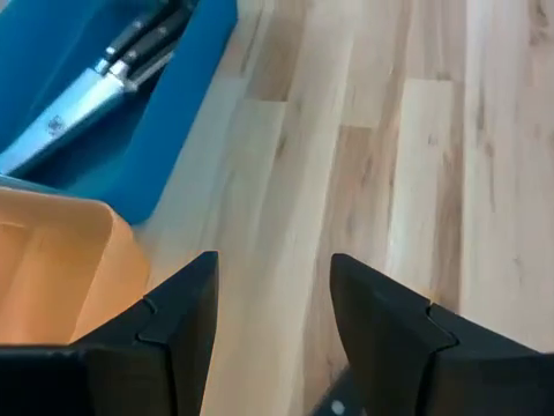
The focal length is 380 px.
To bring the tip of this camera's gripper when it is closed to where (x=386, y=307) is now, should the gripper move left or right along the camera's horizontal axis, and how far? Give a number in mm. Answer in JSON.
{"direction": "right", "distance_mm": 21}

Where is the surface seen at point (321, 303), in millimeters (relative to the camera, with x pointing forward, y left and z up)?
(241, -28, -61)

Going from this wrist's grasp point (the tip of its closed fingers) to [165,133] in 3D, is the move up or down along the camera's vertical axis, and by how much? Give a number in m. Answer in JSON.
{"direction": "up", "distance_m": 0.074}

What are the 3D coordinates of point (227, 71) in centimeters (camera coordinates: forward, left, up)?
(33.7, 4.5, 12.4)

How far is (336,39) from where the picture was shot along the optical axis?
336 mm

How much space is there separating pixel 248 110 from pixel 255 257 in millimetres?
129

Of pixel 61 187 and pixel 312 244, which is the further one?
pixel 61 187

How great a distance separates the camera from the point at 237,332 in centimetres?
23.9

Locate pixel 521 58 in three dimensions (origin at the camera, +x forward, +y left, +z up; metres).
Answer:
(0.303, -0.187, 0.115)

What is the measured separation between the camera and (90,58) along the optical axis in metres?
0.369

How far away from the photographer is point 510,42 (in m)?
0.312

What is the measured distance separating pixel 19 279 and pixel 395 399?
299mm

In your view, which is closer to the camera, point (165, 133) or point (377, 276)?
point (377, 276)

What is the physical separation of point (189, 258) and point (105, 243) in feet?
0.220

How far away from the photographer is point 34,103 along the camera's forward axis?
34.6cm

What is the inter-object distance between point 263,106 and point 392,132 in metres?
0.105

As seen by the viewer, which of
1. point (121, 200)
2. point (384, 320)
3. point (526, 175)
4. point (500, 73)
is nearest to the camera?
point (384, 320)

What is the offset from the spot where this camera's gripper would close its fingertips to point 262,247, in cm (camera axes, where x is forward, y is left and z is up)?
(15.2, 1.1, -0.8)

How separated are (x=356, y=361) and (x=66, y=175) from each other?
303 mm

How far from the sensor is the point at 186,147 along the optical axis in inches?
12.04

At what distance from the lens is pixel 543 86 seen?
11.44 inches

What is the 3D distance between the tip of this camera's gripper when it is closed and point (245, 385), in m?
0.146

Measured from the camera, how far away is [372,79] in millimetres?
313

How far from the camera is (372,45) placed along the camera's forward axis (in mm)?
328

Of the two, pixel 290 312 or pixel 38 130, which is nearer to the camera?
pixel 290 312

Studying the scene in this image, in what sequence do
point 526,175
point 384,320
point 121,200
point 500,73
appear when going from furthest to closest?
point 500,73 → point 526,175 → point 121,200 → point 384,320

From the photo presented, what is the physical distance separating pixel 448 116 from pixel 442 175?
51mm
